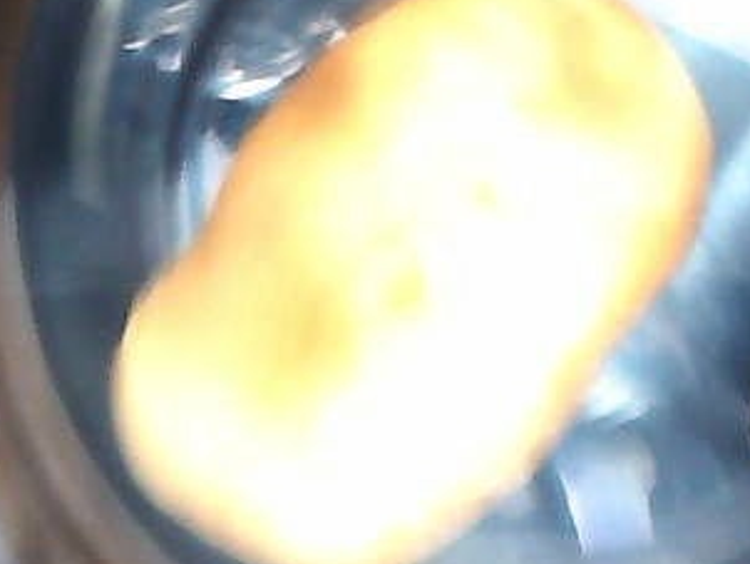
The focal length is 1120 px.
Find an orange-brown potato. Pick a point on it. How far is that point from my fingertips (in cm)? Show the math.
Where the fingertips would meet: at (406, 446), depth ≈ 12.3 cm
Orange-brown potato: at (415, 259), depth ≈ 12.8 cm
Forward = object depth − fingertip depth = 12.8 − 12.3 = 0.5 cm
Right of the fingertips ≈ 0.1 cm
Down from the fingertips ≈ -2.0 cm
Total distance = √(forward² + right² + down²) = √(0.5² + 0.1² + (-2.0)²) = 2.1 cm
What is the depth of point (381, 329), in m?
0.127
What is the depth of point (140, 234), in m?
0.186
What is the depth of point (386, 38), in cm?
13.6
